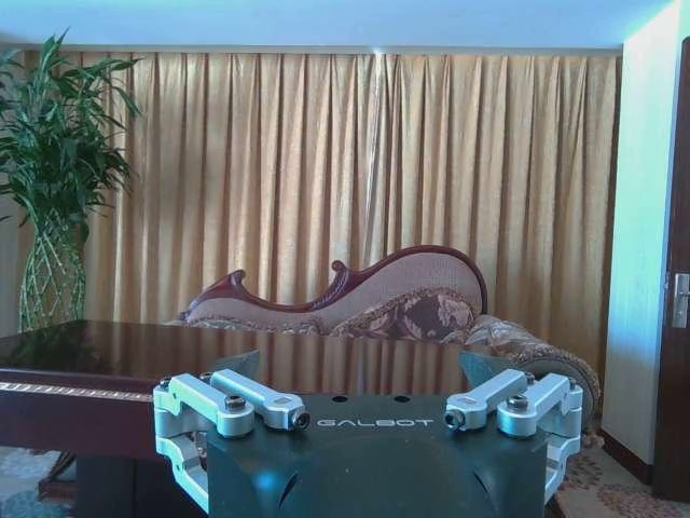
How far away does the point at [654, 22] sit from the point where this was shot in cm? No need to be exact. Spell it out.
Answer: two hundred ten centimetres
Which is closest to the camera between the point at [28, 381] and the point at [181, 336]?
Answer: the point at [28, 381]
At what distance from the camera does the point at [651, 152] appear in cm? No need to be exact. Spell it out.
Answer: two hundred six centimetres
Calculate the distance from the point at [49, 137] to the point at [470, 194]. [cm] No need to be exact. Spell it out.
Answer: two hundred fifty centimetres
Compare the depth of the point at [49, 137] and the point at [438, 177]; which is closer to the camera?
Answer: the point at [49, 137]
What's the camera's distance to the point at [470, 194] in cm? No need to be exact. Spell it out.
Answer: two hundred eighty-four centimetres
